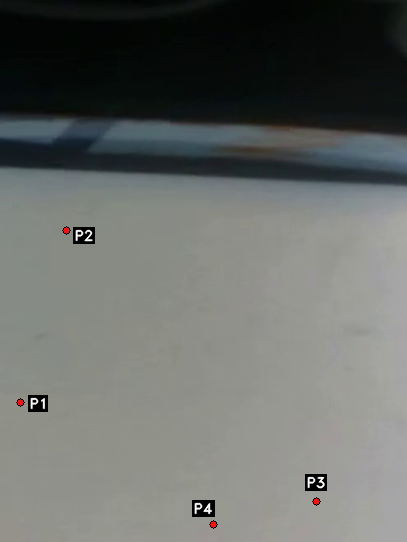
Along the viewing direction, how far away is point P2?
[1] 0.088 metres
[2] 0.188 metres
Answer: [2]
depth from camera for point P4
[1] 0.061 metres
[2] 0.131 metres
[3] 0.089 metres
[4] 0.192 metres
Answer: [4]
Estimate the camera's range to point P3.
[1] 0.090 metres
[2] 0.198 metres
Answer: [2]
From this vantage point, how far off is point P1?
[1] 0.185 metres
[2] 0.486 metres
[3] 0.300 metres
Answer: [1]
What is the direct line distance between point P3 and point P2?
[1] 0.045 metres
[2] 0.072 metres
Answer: [2]
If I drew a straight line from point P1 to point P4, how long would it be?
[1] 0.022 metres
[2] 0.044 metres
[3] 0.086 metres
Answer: [2]
